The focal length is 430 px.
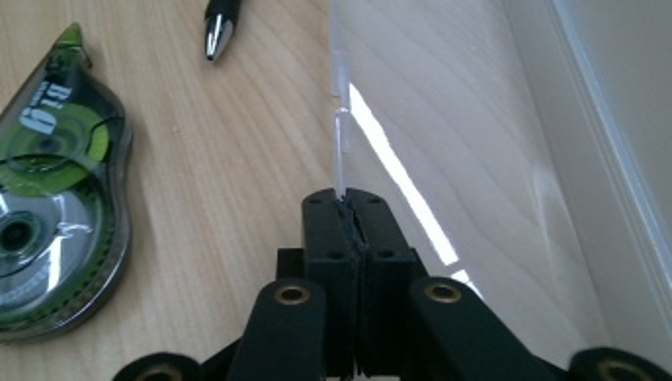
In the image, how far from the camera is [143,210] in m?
0.119

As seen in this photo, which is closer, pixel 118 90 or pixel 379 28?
pixel 118 90

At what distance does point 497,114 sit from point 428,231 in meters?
0.050

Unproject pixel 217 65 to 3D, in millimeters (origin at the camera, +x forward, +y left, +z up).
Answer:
(146, 41, 44)

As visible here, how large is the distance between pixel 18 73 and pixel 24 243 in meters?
0.075

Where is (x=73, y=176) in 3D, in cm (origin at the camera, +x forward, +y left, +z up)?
(10.8, 7.0, 0.4)

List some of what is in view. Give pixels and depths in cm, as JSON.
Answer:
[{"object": "pen", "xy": [227, 4], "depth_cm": 14.6}]

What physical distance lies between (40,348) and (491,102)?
15.0 centimetres

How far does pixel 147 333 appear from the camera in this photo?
10.3cm

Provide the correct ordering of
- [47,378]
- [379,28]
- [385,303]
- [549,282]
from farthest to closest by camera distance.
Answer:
[379,28]
[549,282]
[47,378]
[385,303]

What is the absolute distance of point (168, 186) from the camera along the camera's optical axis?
12.3cm

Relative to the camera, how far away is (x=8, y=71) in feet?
0.457

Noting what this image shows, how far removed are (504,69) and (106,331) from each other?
0.150m

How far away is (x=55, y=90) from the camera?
0.120 meters

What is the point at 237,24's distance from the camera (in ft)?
0.512

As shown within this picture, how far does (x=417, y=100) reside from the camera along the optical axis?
0.144 meters

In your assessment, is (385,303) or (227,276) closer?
(385,303)

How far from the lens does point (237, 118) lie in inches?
5.35
